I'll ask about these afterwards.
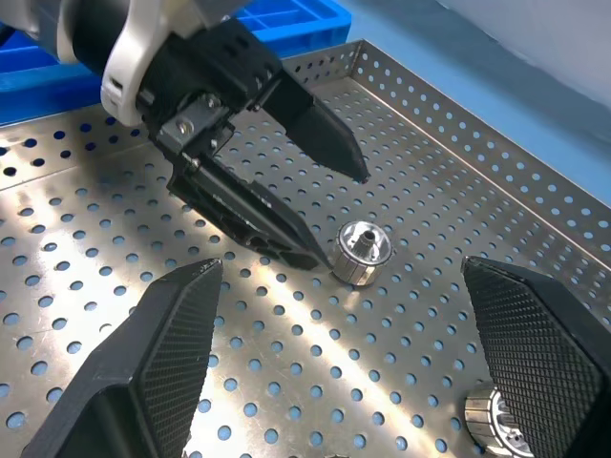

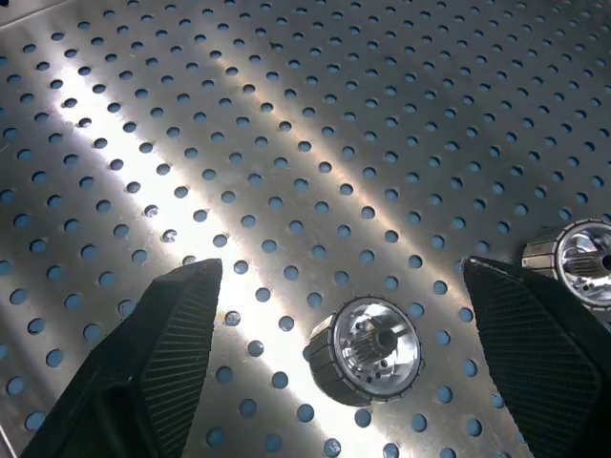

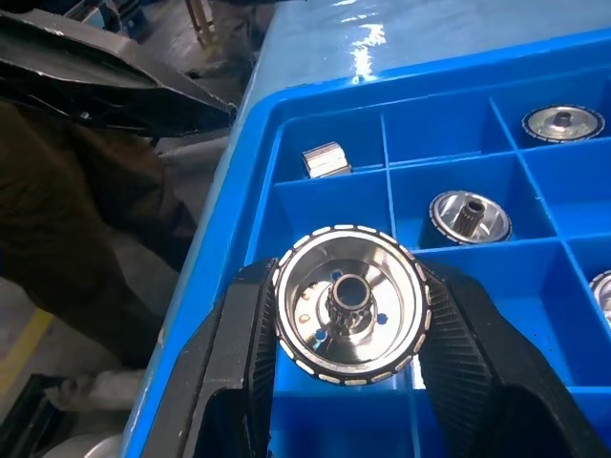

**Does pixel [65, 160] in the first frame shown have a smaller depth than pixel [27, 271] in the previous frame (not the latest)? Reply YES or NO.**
NO

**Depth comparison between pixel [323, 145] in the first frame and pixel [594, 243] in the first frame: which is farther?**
Pixel [594, 243] in the first frame

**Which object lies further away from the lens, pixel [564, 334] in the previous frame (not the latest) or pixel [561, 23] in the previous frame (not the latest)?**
Pixel [561, 23] in the previous frame (not the latest)

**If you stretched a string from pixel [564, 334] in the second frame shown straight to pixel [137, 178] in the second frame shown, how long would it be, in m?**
Approximately 0.227m

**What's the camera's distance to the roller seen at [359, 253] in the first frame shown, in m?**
Approximately 0.229m

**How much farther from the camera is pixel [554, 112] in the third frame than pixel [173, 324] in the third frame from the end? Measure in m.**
0.114m

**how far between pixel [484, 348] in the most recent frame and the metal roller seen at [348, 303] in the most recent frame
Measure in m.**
Approximately 0.029m

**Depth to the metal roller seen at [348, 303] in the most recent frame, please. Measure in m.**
Approximately 0.085m

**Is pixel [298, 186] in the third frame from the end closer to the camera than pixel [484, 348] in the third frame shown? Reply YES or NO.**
NO

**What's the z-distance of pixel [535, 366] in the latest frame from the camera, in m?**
Approximately 0.061m

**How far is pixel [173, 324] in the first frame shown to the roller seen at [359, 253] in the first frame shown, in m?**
Approximately 0.170m

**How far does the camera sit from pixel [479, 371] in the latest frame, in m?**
Approximately 0.063m

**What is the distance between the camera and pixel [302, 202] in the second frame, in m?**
Approximately 0.235m

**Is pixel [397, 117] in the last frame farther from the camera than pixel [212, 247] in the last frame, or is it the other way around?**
Pixel [397, 117] in the last frame

